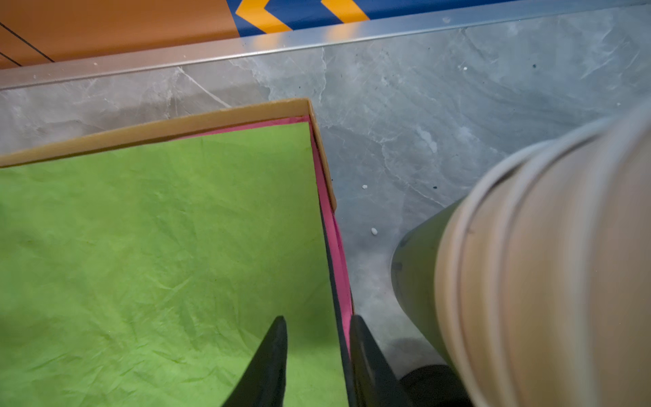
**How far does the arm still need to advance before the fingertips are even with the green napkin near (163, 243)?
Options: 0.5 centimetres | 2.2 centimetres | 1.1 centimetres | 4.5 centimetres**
4.5 centimetres

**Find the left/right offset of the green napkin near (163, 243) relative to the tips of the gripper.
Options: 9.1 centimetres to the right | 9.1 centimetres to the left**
9.1 centimetres to the left

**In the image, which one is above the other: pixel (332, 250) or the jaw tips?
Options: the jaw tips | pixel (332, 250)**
pixel (332, 250)

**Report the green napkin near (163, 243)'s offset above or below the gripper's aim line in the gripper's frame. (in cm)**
0.7 centimetres up

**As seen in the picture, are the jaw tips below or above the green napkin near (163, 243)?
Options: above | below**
below

